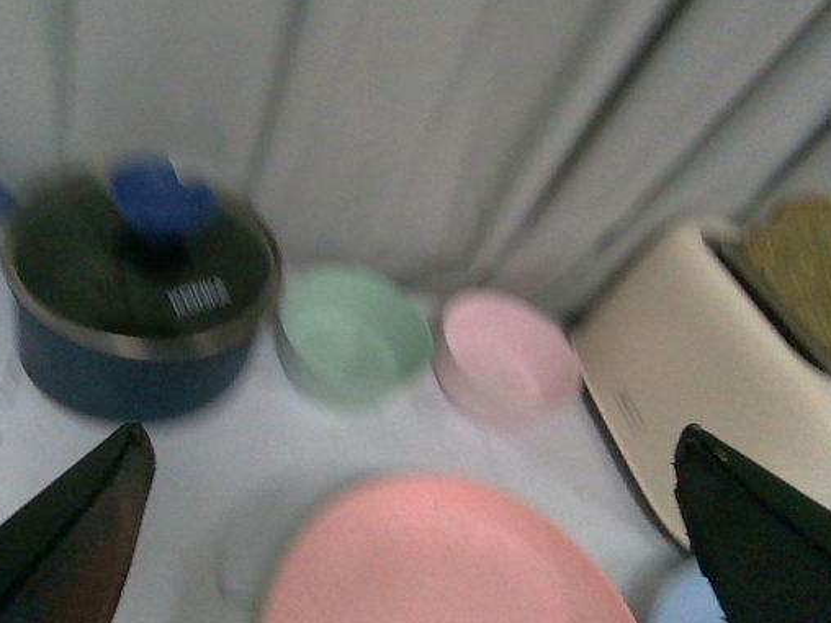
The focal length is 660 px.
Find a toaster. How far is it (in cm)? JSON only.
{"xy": [679, 347], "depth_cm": 48.0}
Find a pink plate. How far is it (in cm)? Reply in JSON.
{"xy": [426, 576], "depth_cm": 39.5}
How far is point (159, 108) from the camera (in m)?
0.42
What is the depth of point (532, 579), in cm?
41.0
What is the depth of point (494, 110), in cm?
44.9
